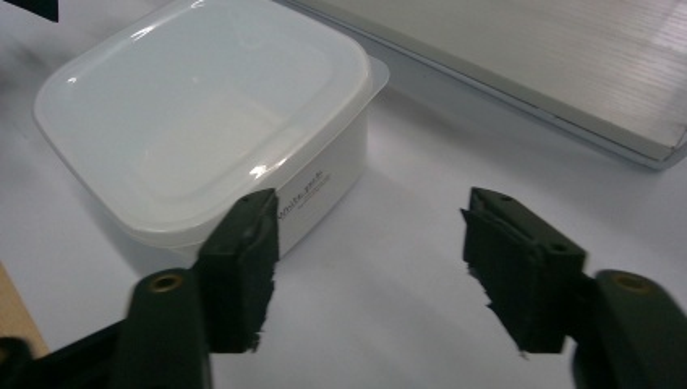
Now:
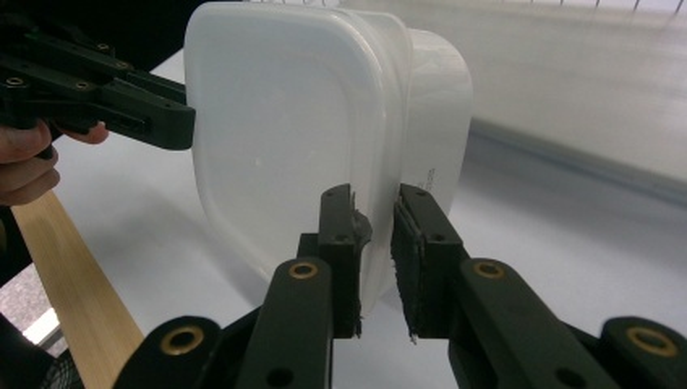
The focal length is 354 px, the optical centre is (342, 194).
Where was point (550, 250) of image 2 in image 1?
[447, 171]
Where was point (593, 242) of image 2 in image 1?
[490, 167]
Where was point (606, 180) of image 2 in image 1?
[516, 110]
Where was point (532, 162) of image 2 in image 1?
[449, 87]
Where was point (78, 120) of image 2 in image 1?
moved
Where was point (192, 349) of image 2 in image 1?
on the gripper
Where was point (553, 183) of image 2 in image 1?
[465, 109]
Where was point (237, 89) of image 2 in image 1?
out of view
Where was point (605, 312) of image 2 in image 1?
hidden
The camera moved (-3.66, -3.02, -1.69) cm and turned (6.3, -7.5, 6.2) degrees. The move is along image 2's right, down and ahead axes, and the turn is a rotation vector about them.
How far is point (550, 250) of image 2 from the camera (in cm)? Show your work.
In image 1: (447, 171)
Lens distortion: small
With the camera's turn undone = (447, 171) rotated by (-6.3, 7.5, -6.2) degrees = (498, 195)
Parallax in y = 195 − 250 = -55 px
Pixels from centre = 195 − 194 = 1 px
Depth = (focal length × move down − pixels from centre × move ahead) ÷ parallax = (354 × (-3.02) − 1 × (-1.69)) ÷ (-55) = (-1069.08 − (-1.69)) ÷ (-55) = -1067.39 ÷ (-55) = 19.4 cm
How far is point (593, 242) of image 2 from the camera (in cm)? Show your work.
In image 1: (490, 167)
Lens distortion: small
With the camera's turn undone = (490, 167) rotated by (-6.3, 7.5, -6.2) degrees = (545, 186)
Parallax in y = 186 − 242 = -56 px
Pixels from centre = 186 − 194 = -8 px
Depth = (focal length × move down − pixels from centre × move ahead) ÷ parallax = (354 × (-3.02) − (-8) × (-1.69)) ÷ (-56) = (-1069.08 − 13.52) ÷ (-56) = -1082.6 ÷ (-56) = 19.3 cm
